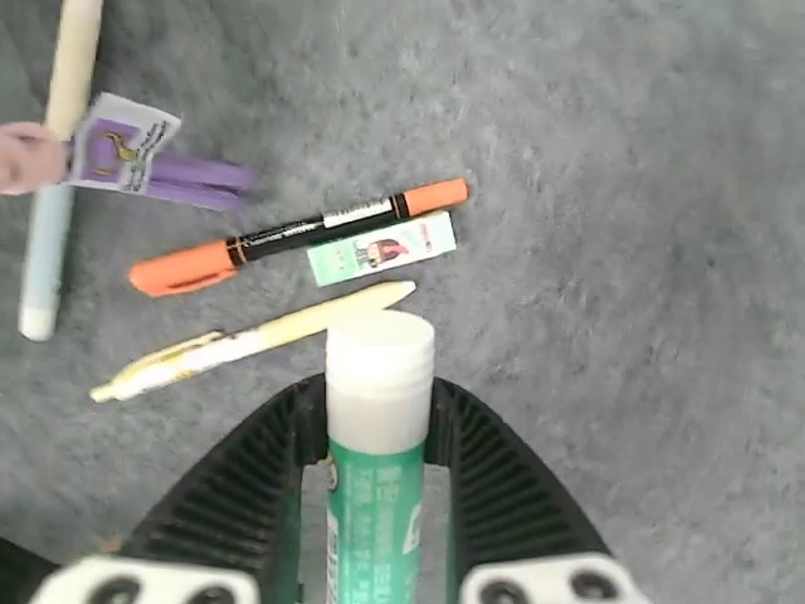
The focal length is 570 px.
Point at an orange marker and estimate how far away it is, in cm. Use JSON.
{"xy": [296, 234], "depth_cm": 22.9}
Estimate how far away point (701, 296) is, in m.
0.263
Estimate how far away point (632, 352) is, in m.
0.266
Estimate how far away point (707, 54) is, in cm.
23.7
